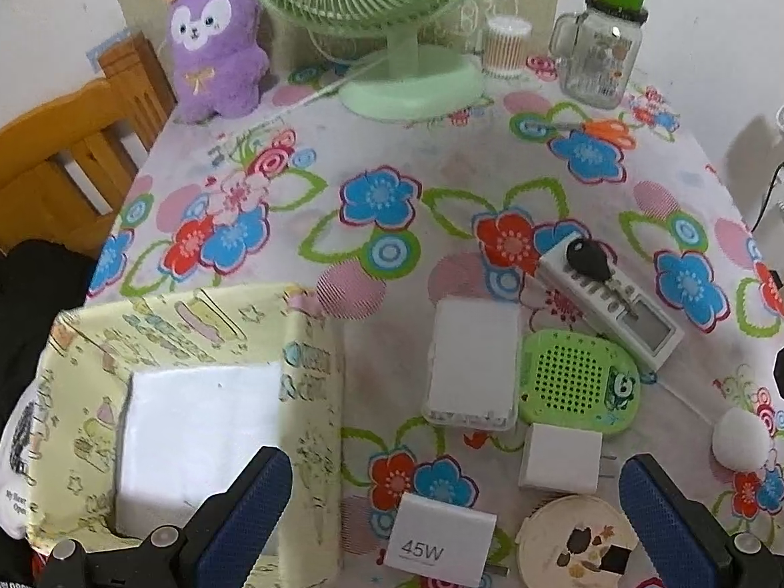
Would the green speaker survive a crop that discards the right half of the image?
No.
Treating the image as a 2D array with row 0 at the bottom, is the purple plush in a lower-numbered row than the round cream disc?
No.
Sliding the camera sideways to centre the purple plush, which way should it move, left or right?
Left.
To stack the remote on top of the purple plush, which way across the picture must the remote be moved, left or right?
Left.
If the image is split into two equal columns numbered 0 and 1 from the left, which holds the round cream disc, column 1 or column 0?
Column 1.
